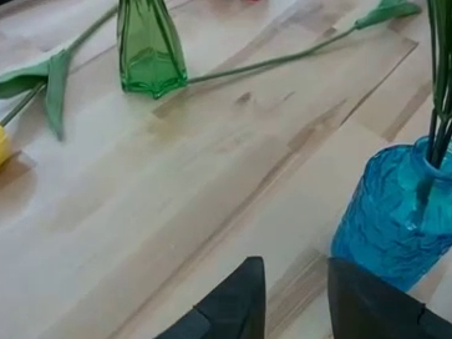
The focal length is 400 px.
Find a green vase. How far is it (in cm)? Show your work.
Pixel: (153, 75)
Edges: (119, 38), (177, 34)
Apparent span = √((177 - 119)² + (38 - 34)²) = 58 px
Actual span ≈ 4.6 cm
Depth = focal length · actual span / apparent span = 400 · 4.6 / 58 = 31.7 cm
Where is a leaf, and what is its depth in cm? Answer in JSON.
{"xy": [1, 87], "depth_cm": 31.4}
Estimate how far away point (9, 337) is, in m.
0.230
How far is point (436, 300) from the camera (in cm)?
26.4
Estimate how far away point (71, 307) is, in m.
0.242
